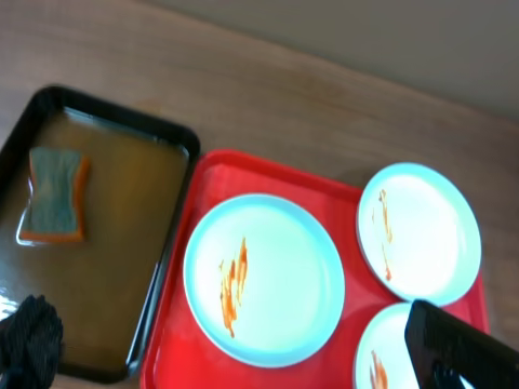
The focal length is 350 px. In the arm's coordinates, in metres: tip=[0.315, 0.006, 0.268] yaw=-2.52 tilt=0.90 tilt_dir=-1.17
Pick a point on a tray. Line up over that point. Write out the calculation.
Tray: at (186, 363)
Where the gripper would land: (154, 340)
Offset right in the image: about 0.033 m
Offset up in the image: about -0.020 m
Image right, in the arm's axes = (cos(yaw), sin(yaw)) = (cos(-2.52), sin(-2.52)) = (-0.813, -0.582)
Image up, in the arm's axes = (-sin(yaw), cos(yaw)) = (0.582, -0.813)
Move = offset right * image right + offset up * image up = 0.033 * (-0.813, -0.582) + (-0.020) * (0.582, -0.813) = (-0.038, -0.003) m
Goal = tip + move = (0.315, 0.006) + (-0.038, -0.003) = (0.277, 0.003) m
Length of the move = sqrt((-0.038)^2 + (-0.003)^2) = 0.038 m
Lined up before the move (within 0.02 m)? 0.038 >= 0.02, so no
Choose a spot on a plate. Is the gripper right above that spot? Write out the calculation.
Plate: at (288, 302)
Where the gripper would land: (154, 340)
Offset right in the image: about 0.144 m
Offset up in the image: about 0.042 m
Image right, in the arm's axes = (cos(yaw), sin(yaw)) = (cos(-2.52), sin(-2.52)) = (-0.813, -0.582)
Image up, in the arm's axes = (-sin(yaw), cos(yaw)) = (0.582, -0.813)
Move = offset right * image right + offset up * image up = 0.144 * (-0.813, -0.582) + 0.042 * (0.582, -0.813) = (-0.093, -0.118) m
Goal = tip + move = (0.315, 0.006) + (-0.093, -0.118) = (0.222, -0.112) m
Length of the move = sqrt((-0.093)^2 + (-0.118)^2) = 0.150 m
Lined up (within 0.02 m)? 0.150 >= 0.02, so no
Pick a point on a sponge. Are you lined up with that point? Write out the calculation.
Sponge: at (60, 166)
Where the gripper would land: (154, 340)
Offset right in the image: about -0.111 m
Offset up in the image: about 0.161 m
Image right, in the arm's axes = (cos(yaw), sin(yaw)) = (cos(-2.52), sin(-2.52)) = (-0.813, -0.582)
Image up, in the arm's axes = (-sin(yaw), cos(yaw)) = (0.582, -0.813)
Move = offset right * image right + offset up * image up = -0.111 * (-0.813, -0.582) + 0.161 * (0.582, -0.813) = (0.184, -0.066) m
Goal = tip + move = (0.315, 0.006) + (0.184, -0.066) = (0.499, -0.060) m
Length of the move = sqrt(0.184^2 + (-0.066)^2) = 0.195 m
Lined up (within 0.02 m)? 0.195 >= 0.02, so no
